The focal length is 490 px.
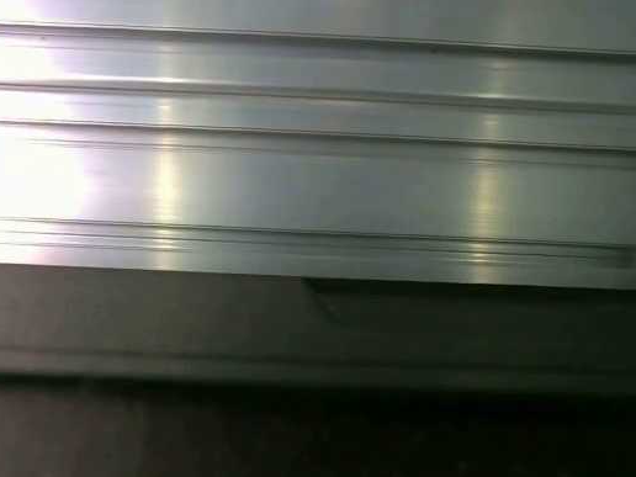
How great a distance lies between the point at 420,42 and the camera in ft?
0.644

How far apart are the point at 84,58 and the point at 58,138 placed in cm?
3.6

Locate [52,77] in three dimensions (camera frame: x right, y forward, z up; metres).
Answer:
(-0.109, 0.195, 0.066)

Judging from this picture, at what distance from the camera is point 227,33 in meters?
0.194

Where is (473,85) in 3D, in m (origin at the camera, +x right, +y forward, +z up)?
(0.064, 0.201, 0.063)

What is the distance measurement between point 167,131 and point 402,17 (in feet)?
0.350

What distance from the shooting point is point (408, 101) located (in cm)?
20.2

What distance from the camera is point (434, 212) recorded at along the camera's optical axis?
220mm

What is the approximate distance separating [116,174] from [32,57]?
0.057 m

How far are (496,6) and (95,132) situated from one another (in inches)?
6.81

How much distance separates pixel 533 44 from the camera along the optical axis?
0.650ft

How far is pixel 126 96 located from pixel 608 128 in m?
0.202

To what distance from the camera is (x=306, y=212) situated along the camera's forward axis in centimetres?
21.3

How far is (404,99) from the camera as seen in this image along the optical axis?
0.202m

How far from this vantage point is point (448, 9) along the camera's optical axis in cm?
19.7

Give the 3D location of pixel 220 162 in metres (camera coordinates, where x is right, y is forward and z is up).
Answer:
(-0.042, 0.206, 0.032)

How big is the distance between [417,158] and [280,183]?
60 mm

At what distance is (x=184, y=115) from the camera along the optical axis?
0.200 m
